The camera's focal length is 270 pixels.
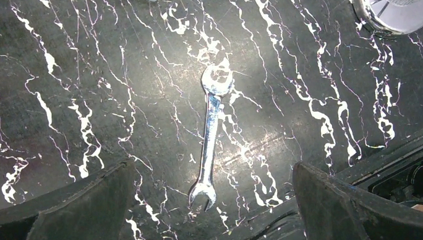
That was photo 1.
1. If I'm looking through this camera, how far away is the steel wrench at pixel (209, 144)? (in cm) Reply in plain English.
The camera is separated from the steel wrench at pixel (209, 144) by 41.1 cm.
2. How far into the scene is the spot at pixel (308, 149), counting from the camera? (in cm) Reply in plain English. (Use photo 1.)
The distance from the camera to the spot at pixel (308, 149) is 43.5 cm.
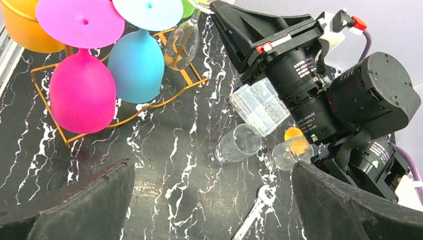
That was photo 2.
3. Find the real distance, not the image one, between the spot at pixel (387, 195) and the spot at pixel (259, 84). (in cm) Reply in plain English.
The distance from the spot at pixel (387, 195) to the spot at pixel (259, 84) is 47.2 cm.
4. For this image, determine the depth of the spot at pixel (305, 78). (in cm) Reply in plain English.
The spot at pixel (305, 78) appears at a camera distance of 29.8 cm.
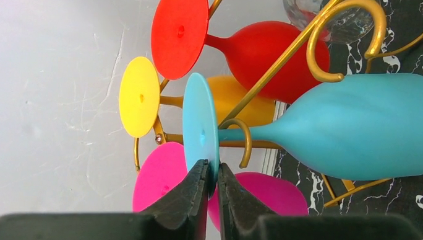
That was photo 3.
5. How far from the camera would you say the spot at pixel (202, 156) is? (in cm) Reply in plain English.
Looking through the camera, the spot at pixel (202, 156) is about 15.0 cm away.
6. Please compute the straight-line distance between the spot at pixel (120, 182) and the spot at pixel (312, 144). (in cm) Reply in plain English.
The distance from the spot at pixel (120, 182) to the spot at pixel (312, 144) is 34.7 cm.
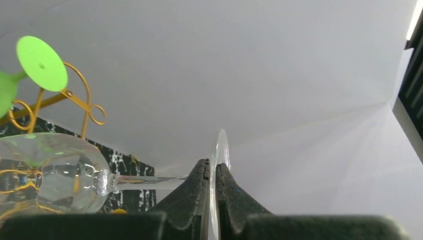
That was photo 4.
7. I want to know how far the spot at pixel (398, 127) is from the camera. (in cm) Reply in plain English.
Seen from the camera, the spot at pixel (398, 127) lies at a depth of 87.5 cm.
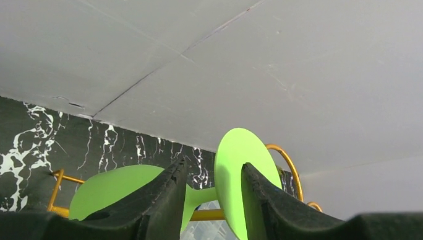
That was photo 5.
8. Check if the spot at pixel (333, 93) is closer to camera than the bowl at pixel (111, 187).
No.
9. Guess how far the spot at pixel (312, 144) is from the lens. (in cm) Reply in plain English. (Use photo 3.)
The camera is separated from the spot at pixel (312, 144) by 15.7 cm.
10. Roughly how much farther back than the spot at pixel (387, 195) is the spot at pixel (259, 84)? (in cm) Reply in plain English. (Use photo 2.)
The distance from the camera to the spot at pixel (259, 84) minus the distance to the spot at pixel (387, 195) comes out to 43.6 cm.
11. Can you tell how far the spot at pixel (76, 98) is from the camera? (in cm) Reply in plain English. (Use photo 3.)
Along the camera's viewing axis, the spot at pixel (76, 98) is 37.5 cm out.
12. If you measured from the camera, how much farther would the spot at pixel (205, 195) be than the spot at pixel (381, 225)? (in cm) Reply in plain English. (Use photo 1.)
Depth-wise, the spot at pixel (205, 195) exceeds the spot at pixel (381, 225) by 34.3 cm.
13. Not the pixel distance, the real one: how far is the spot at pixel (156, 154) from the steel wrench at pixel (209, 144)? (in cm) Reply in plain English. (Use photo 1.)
Measured point to point, the spot at pixel (156, 154) and the steel wrench at pixel (209, 144) are 8.2 cm apart.
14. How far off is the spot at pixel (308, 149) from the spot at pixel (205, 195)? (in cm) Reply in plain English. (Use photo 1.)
The 3D distance between the spot at pixel (205, 195) and the spot at pixel (308, 149) comes to 18.2 cm.
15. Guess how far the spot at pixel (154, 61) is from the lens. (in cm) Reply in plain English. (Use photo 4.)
The spot at pixel (154, 61) has a depth from the camera of 63.7 cm.
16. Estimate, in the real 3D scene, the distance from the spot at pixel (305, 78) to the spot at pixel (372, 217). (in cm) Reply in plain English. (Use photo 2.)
The spot at pixel (305, 78) and the spot at pixel (372, 217) sit about 24.4 cm from each other.
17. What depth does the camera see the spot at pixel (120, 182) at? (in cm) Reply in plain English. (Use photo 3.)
Looking through the camera, the spot at pixel (120, 182) is about 42.5 cm away.
